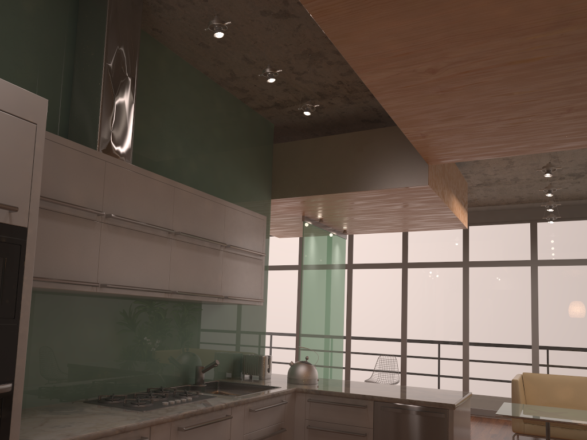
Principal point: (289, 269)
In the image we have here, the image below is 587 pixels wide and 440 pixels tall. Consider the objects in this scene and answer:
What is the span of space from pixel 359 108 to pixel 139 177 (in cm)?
251

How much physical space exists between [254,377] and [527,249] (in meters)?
5.47

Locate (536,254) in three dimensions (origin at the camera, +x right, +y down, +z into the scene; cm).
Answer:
(385, -23, 790)

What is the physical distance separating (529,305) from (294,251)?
4278 millimetres

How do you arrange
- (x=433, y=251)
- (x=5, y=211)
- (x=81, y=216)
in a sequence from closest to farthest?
(x=5, y=211)
(x=81, y=216)
(x=433, y=251)

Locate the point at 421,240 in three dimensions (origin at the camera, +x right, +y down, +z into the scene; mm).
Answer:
(2283, -489, 8764)

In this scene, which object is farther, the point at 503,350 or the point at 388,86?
the point at 503,350

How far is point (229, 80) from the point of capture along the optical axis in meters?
4.23

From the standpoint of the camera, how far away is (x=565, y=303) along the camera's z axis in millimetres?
7649

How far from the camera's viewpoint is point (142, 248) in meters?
2.96

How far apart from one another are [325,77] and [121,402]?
2.91 meters

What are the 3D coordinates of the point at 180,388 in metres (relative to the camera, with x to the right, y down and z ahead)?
(-0.82, 0.89, 3.78)

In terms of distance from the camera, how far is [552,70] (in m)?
2.69

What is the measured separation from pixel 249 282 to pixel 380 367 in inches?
205

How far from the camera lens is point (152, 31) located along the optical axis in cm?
354

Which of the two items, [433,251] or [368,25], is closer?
[368,25]

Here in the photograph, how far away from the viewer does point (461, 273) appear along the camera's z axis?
8.41m

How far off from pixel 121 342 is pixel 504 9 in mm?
2820

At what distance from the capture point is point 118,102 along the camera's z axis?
294cm

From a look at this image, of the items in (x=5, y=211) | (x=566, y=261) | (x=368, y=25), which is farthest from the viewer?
(x=566, y=261)

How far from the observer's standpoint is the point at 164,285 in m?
3.12

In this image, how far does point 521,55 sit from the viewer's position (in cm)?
256

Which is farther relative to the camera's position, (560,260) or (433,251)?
(433,251)
